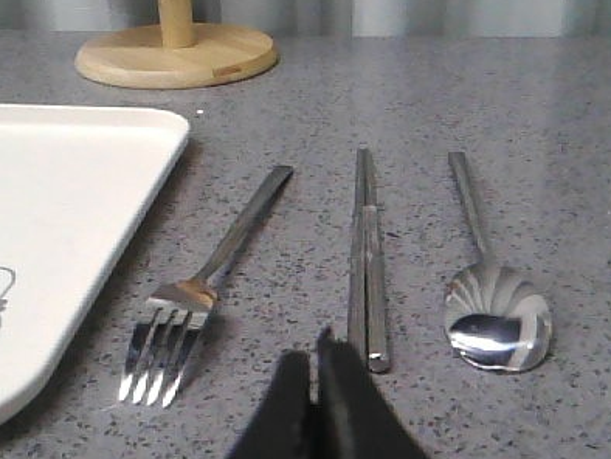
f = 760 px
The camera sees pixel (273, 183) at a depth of 0.376 metres.
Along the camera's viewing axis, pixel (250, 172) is 0.396 metres out.
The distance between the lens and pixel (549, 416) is 0.236 metres.
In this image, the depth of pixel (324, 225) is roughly 0.344 metres.
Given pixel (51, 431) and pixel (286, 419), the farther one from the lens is pixel (51, 431).
